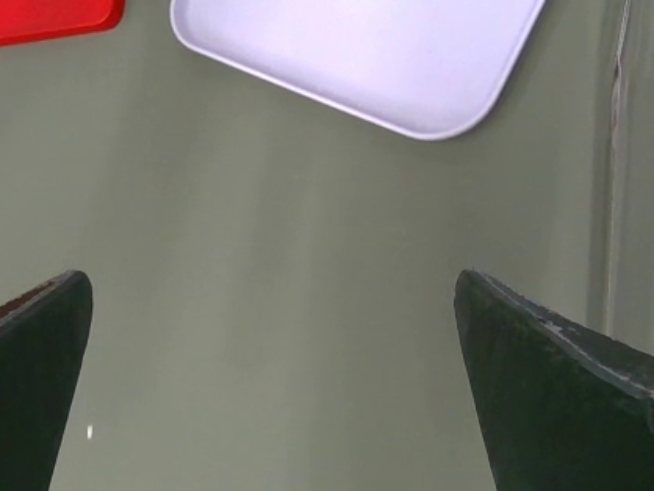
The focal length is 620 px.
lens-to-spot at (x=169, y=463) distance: 363 mm
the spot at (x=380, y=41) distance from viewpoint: 341 mm
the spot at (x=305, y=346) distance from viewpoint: 340 mm
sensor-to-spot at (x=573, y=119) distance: 304 mm
